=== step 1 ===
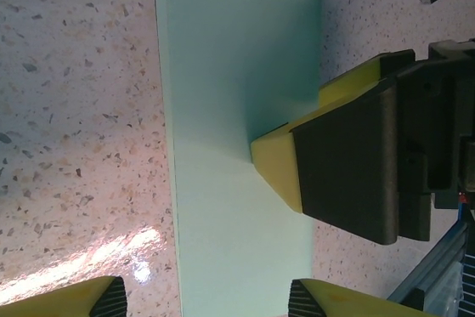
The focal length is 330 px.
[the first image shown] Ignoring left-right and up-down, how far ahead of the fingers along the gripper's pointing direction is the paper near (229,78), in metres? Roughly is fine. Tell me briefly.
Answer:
The paper near (229,78) is 0.10 metres ahead.
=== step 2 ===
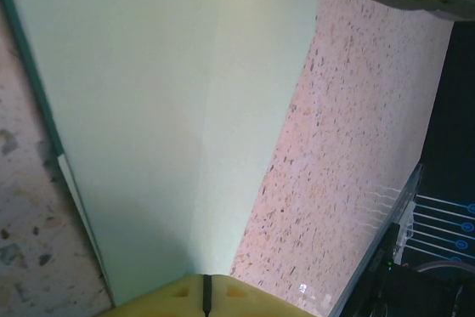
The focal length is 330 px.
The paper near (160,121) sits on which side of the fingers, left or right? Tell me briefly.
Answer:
It's left for the paper near (160,121).
